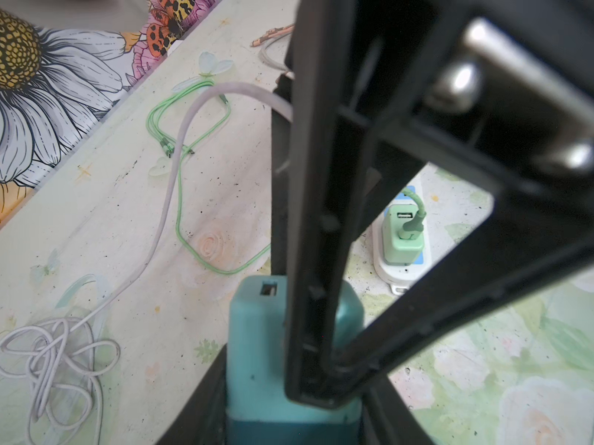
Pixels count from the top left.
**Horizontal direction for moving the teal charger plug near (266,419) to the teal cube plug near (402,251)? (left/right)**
right

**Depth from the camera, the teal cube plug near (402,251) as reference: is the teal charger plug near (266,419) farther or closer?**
closer

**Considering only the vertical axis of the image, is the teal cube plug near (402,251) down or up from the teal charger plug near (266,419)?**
up

